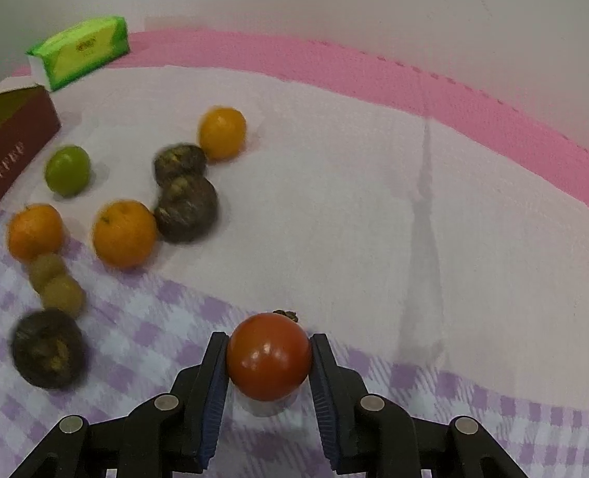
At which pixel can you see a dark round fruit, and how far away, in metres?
(47, 349), 0.103 metres

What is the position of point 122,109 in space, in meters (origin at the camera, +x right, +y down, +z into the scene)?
(-0.165, -0.130, 0.265)

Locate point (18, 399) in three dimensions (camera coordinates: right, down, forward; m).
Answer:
(-0.147, 0.085, 0.107)

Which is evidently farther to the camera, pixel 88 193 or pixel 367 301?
pixel 88 193

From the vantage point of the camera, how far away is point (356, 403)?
7.7cm

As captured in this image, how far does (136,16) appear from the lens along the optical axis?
0.407 metres

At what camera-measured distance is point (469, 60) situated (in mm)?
347

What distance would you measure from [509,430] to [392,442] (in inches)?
5.15

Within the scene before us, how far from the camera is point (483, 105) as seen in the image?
344 mm

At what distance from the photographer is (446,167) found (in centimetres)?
24.7

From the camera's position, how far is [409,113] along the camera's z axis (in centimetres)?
29.6

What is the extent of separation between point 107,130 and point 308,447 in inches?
11.27

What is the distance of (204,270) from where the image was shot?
16.9 cm

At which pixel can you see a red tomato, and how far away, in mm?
(268,356), 99 mm

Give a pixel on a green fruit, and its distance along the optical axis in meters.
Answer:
[67,170], 0.177 meters

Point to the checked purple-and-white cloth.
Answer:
[523,442]

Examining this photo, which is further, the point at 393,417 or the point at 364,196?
the point at 364,196

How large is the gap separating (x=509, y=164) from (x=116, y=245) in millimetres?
347

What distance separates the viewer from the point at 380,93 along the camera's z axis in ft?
1.033

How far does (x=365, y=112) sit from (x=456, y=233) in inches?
5.78
